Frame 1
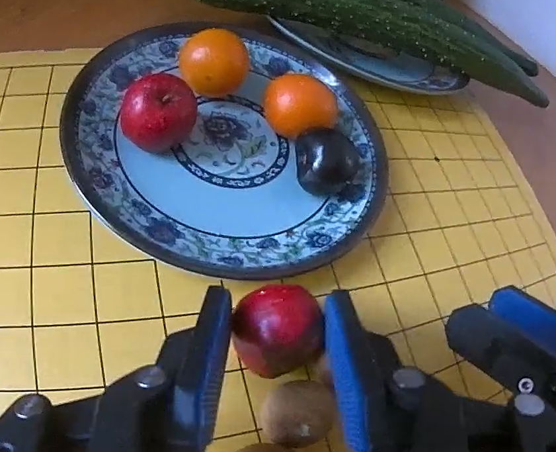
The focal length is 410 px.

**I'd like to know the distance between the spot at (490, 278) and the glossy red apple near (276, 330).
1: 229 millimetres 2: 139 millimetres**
2

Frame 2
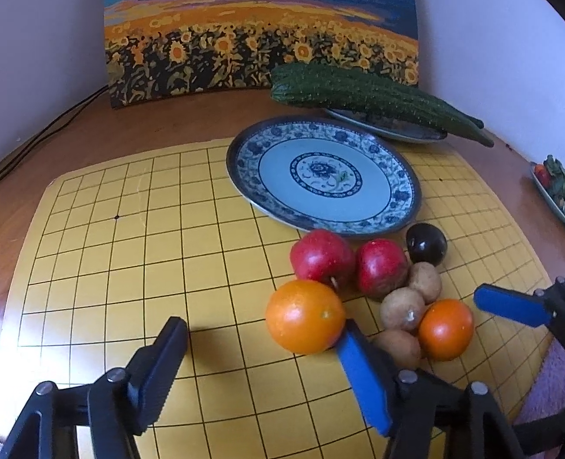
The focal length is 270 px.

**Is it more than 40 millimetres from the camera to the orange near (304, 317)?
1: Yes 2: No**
1

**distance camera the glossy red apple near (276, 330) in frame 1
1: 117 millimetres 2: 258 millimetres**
1

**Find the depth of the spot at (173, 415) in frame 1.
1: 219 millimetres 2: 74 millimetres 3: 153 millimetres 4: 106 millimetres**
2

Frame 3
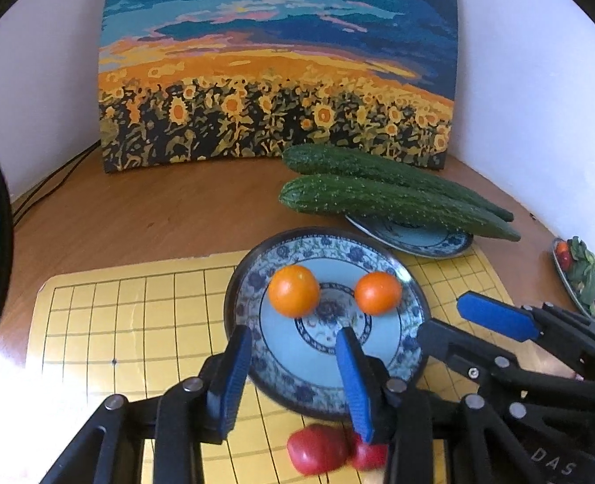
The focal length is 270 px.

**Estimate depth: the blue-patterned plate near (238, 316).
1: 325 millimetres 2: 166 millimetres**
2

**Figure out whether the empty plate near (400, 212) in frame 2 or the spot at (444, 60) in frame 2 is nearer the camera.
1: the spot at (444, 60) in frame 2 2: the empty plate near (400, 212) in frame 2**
2

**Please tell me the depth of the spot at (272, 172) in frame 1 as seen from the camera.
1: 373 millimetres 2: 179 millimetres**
2

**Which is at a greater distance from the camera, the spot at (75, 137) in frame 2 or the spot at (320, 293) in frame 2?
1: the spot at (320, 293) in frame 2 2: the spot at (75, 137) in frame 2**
2

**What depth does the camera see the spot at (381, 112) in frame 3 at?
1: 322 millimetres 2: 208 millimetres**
1

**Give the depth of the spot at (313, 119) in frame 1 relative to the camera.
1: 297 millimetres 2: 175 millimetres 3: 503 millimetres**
2

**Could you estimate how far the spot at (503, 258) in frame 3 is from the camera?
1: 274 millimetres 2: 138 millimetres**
1

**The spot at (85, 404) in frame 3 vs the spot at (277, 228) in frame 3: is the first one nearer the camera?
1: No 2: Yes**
2

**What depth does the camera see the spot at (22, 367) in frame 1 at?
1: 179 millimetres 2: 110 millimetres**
2

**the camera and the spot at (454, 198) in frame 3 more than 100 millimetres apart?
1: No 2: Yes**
2

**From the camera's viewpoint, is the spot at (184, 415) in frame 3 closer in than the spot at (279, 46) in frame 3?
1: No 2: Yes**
2

